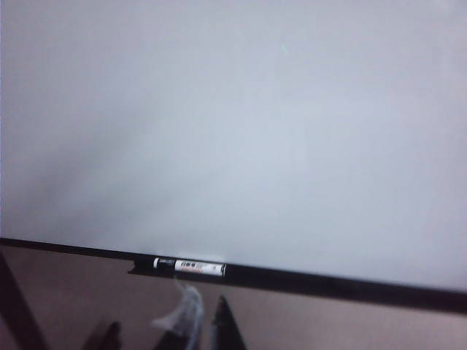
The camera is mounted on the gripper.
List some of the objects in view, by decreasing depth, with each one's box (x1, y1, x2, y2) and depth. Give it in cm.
- whiteboard marker: [153, 257, 226, 277], 48.5 cm
- whiteboard: [1, 0, 467, 292], 38.1 cm

